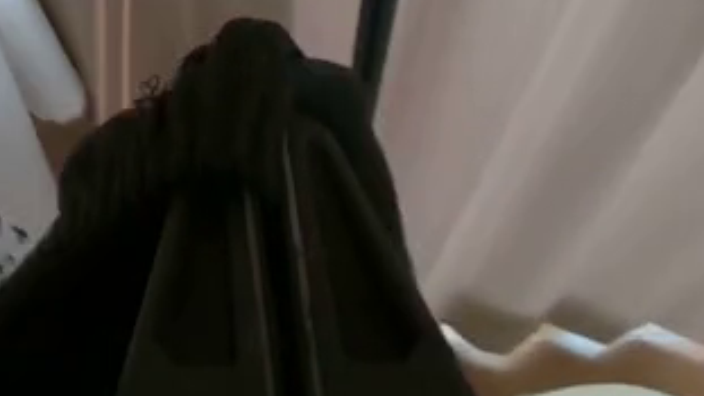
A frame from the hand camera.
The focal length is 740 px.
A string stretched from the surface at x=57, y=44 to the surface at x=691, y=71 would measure 24.1 inches.
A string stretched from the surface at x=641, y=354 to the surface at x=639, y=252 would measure 16.5 inches.
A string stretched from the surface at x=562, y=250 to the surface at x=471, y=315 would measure 11.0 inches.
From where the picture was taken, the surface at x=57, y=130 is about 29.2 inches away.
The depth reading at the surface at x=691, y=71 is 31.1 inches.
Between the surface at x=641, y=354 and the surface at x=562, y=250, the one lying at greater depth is the surface at x=641, y=354.
